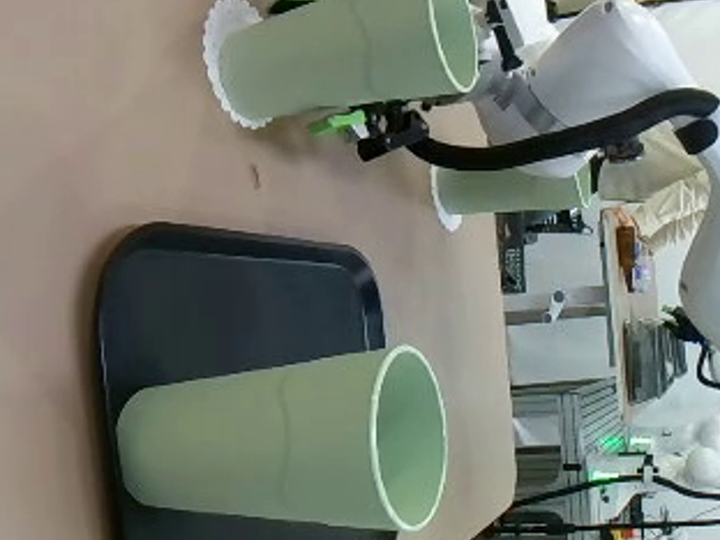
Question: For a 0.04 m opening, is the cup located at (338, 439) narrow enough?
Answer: no

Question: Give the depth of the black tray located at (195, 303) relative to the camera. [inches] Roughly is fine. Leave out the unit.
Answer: 19

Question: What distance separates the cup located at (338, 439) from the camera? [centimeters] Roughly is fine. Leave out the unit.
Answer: 35

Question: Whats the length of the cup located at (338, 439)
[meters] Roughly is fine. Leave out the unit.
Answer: 0.17

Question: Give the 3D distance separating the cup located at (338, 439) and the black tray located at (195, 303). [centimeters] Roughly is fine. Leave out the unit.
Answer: 19

